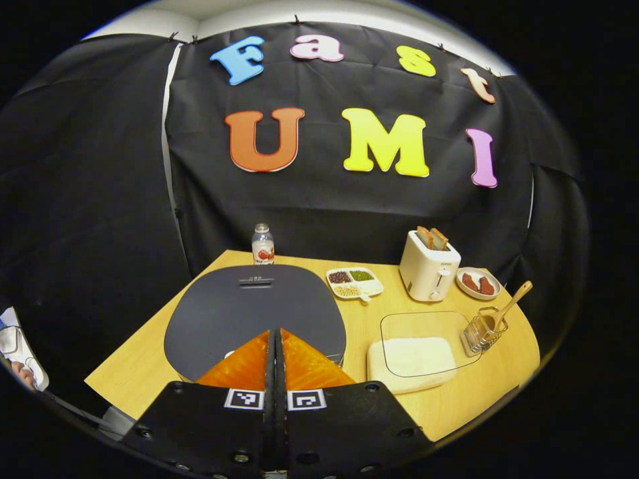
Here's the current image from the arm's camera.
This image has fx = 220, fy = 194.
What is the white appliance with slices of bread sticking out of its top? A toaster
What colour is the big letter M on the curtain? Yellow
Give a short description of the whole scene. A gripper with orange fingers reaches over a light wooden table set with food and kitchen items. Behind the table hangs a black curtain decorated with large colourful letters.
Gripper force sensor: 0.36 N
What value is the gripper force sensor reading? 0.36 N
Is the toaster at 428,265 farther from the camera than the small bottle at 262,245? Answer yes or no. no
